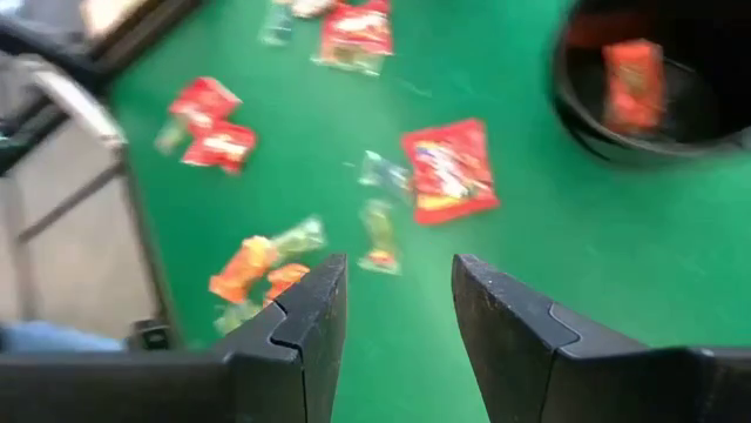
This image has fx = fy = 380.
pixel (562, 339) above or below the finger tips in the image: below
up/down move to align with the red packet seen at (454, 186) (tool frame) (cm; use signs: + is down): 5.2
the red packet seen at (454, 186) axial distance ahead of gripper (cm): 25.2
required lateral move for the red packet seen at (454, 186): right
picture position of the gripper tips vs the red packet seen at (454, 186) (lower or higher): lower
